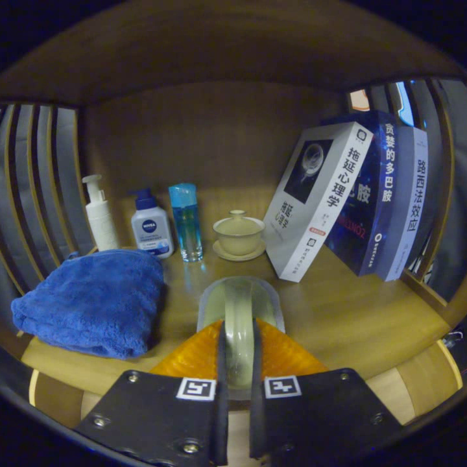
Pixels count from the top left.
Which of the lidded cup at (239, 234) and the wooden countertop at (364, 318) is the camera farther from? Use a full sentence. Of the lidded cup at (239, 234) and the wooden countertop at (364, 318), the camera is farther from the lidded cup.
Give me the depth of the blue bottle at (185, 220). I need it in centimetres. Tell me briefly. The blue bottle at (185, 220) sits 31.4 cm from the camera.
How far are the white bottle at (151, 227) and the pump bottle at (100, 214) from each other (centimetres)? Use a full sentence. The distance from the white bottle at (151, 227) to the pump bottle at (100, 214) is 9.8 cm.
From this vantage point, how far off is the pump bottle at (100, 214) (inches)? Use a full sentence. The distance between the lens and the pump bottle at (100, 214) is 11.9 in.
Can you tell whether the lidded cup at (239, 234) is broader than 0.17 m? nope
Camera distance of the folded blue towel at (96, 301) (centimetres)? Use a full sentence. In this image, the depth of the folded blue towel at (96, 301) is roughly 16.7 cm.
